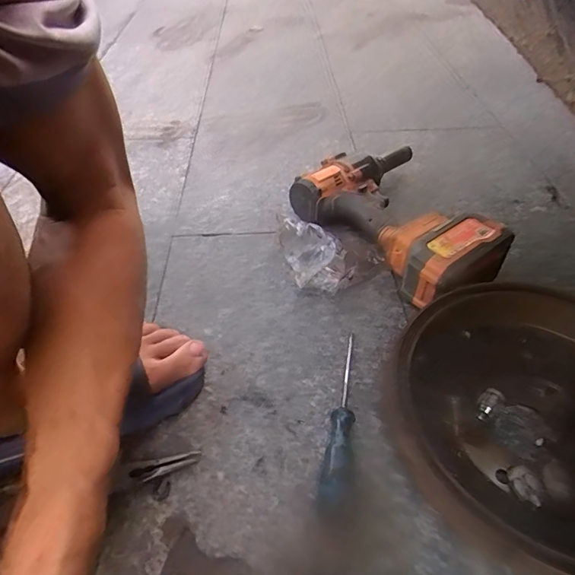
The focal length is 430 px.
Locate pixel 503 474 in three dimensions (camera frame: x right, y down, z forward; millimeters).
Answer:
(187, 162, 371)

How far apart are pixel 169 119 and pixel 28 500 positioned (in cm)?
79.4

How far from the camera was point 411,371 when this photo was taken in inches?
17.51

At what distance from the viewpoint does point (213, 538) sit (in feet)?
1.149

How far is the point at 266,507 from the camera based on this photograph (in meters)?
0.364

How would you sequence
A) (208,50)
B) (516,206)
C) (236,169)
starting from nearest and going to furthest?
(516,206) → (236,169) → (208,50)

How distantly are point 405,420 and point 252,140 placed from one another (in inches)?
23.10

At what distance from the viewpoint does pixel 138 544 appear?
349 millimetres

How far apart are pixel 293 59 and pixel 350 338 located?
0.899m

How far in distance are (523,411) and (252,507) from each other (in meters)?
0.271

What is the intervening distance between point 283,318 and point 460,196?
0.343 metres

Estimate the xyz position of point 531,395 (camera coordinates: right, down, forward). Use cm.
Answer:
(23.8, 10.6, 41.9)

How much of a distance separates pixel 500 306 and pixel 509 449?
13.8 cm

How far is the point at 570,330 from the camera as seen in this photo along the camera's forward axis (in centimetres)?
43.3

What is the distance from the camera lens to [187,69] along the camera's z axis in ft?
3.346

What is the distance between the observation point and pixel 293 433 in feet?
1.339

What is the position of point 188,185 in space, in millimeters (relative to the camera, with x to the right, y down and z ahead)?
(-162, -166, 701)

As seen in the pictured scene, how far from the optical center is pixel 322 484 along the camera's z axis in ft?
1.230

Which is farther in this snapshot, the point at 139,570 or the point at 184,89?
the point at 184,89

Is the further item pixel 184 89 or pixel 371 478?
pixel 184 89

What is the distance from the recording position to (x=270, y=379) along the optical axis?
45.3 cm

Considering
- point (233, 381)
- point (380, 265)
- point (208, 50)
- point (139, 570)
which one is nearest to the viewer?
point (139, 570)
